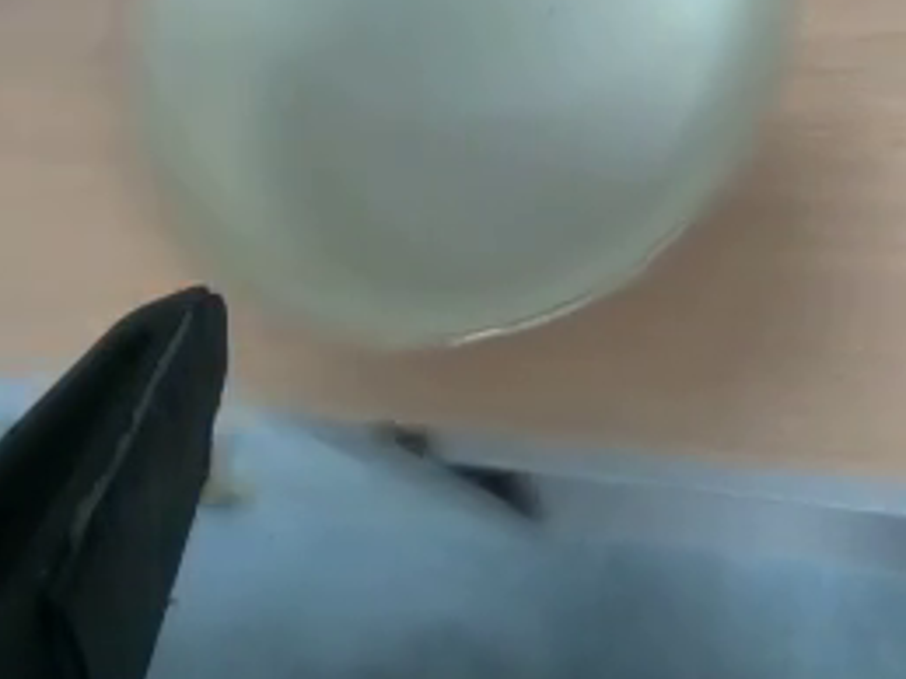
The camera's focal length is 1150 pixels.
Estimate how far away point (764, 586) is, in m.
0.934
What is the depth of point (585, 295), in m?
0.212
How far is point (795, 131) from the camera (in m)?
0.216
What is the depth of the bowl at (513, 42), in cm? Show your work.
True span: about 14.0 cm
Edge pixels: (141, 42), (781, 42)
Apparent span = 781 - 141 = 640 px
Depth = focal length * true span / apparent span = 1150 * 14.0 / 640 = 25.2 cm
